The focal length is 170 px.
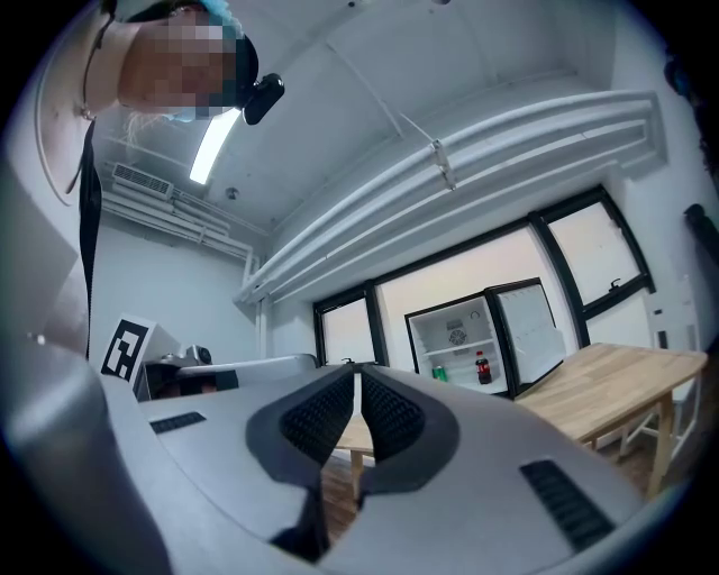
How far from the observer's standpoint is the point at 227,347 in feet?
6.125

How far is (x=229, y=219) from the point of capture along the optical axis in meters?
2.279

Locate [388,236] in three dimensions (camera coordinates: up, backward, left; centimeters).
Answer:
(41.8, -148.9, -25.4)

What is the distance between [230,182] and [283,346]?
2.385 meters

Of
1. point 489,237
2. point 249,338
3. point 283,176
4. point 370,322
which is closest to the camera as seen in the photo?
point 489,237

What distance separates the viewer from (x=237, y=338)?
2.034 m

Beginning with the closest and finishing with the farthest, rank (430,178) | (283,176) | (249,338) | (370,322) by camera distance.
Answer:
(430,178) → (370,322) → (283,176) → (249,338)

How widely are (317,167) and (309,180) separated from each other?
22.2 cm

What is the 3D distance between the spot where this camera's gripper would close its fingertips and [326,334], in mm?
2131

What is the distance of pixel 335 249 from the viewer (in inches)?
63.00

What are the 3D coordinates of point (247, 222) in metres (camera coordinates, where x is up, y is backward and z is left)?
(1.028, -2.516, 1.937)

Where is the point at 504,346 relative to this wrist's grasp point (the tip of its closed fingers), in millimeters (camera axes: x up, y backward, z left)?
(-197, -410, -571)

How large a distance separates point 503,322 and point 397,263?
3.553 ft

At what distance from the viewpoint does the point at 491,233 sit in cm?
120.3

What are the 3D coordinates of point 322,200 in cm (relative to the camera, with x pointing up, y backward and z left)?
(108.0, -207.0, 48.7)

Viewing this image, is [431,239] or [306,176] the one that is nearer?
[431,239]

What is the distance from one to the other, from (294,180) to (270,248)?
1.243m

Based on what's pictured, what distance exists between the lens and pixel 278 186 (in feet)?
6.762

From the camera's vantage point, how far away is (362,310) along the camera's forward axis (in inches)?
72.31

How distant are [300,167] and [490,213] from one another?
7.072 ft

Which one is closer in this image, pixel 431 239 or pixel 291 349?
pixel 431 239

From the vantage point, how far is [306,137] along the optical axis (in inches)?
59.88

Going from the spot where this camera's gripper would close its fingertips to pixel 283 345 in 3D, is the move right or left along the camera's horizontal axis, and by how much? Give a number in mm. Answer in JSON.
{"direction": "left", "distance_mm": 1020}

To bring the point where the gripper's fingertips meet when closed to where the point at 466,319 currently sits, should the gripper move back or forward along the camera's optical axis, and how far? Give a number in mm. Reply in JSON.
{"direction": "forward", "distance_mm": 719}

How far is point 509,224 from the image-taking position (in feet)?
3.647

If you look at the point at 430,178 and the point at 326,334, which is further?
the point at 326,334

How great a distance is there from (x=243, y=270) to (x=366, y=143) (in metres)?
2.606
